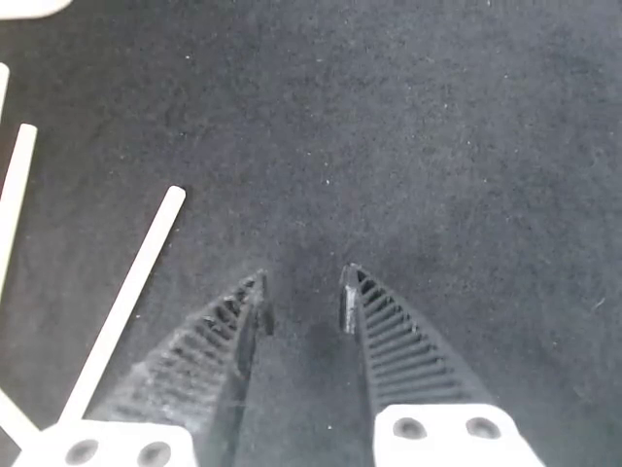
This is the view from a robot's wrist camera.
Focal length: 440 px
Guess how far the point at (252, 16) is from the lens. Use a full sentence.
The camera's distance to the point at (252, 16) comes out to 16.4 cm.
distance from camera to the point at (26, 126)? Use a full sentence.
Seen from the camera, the point at (26, 126) lies at a depth of 15.6 cm.
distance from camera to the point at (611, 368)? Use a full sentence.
In this image, the depth of the point at (611, 368) is roughly 15.0 cm.
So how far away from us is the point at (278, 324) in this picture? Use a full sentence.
The depth of the point at (278, 324) is 15.0 cm.
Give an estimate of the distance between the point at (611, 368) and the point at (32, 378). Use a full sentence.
The segment joining the point at (611, 368) and the point at (32, 378) has a length of 19.4 cm.
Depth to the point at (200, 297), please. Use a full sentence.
The point at (200, 297) is at a depth of 15.0 cm.
